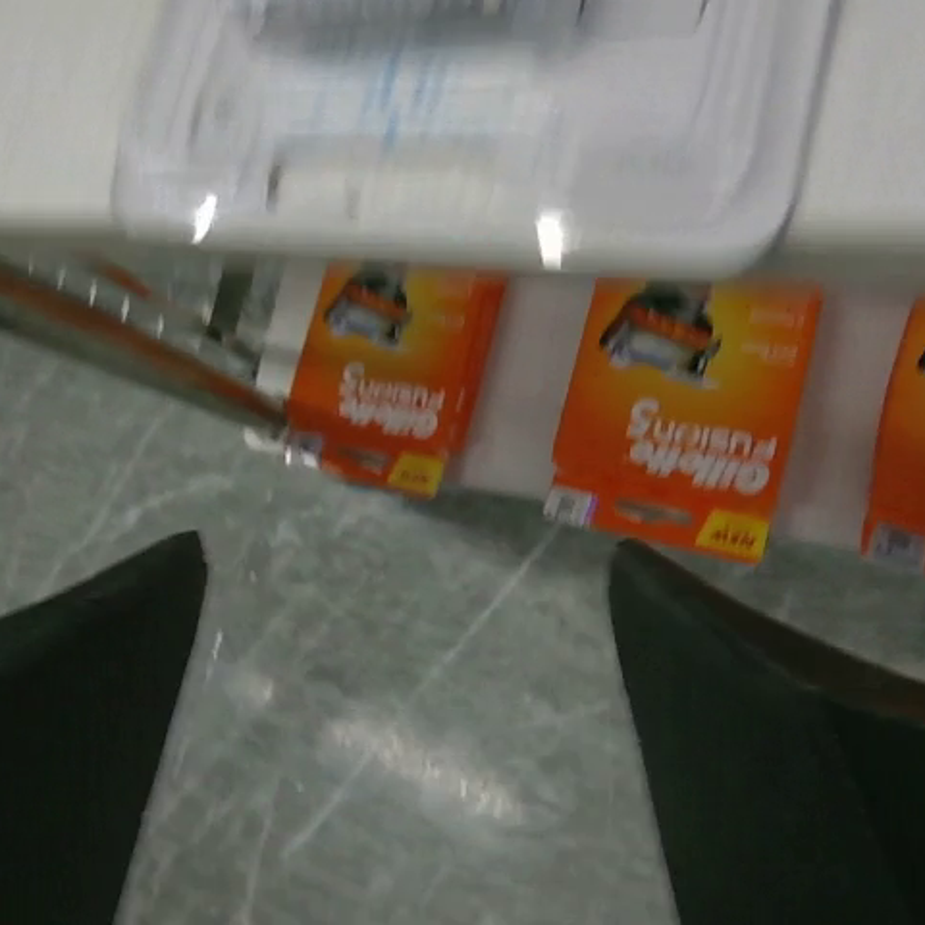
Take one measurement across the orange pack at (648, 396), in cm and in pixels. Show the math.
Physical span ≈ 9.9 cm
Endpoints: (570, 380), (793, 428)
Span in pixels = √((793 - 570)² + (428 - 380)²) = 228 px
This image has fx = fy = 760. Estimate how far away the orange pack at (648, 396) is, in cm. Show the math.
Distance from the camera = focal length · physical span / span in pixels = 760 · 9.9 / 228 = 33.0 cm
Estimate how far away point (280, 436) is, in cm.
44.5
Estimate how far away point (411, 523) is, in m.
0.476
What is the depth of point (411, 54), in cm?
10.7
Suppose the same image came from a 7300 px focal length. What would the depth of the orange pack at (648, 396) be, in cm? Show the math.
Distance from the camera = focal length · physical span / span in pixels = 7300 · 9.9 / 228 = 317.0 cm
